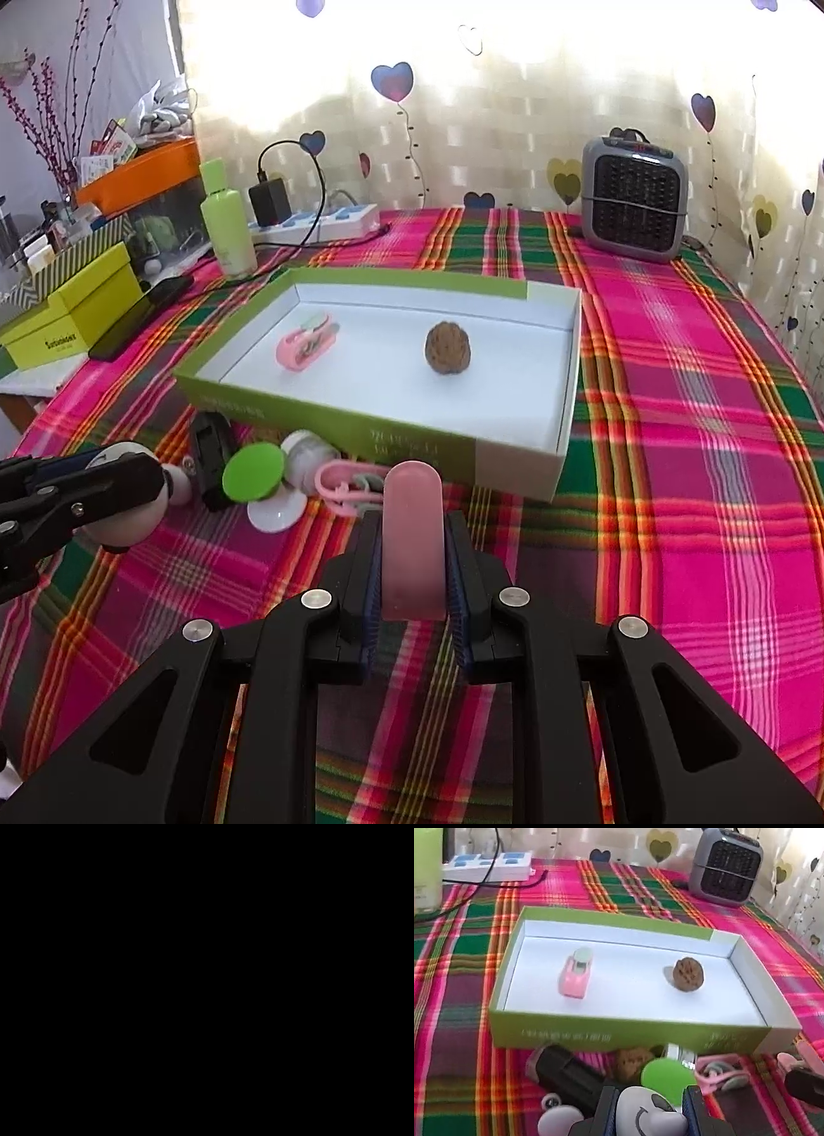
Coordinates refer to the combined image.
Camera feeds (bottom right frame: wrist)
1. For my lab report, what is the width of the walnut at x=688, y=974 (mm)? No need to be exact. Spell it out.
Twenty-nine millimetres.
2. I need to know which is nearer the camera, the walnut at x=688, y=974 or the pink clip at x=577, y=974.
The pink clip.
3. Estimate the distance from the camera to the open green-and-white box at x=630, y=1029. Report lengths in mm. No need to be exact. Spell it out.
One hundred ninety-seven millimetres.
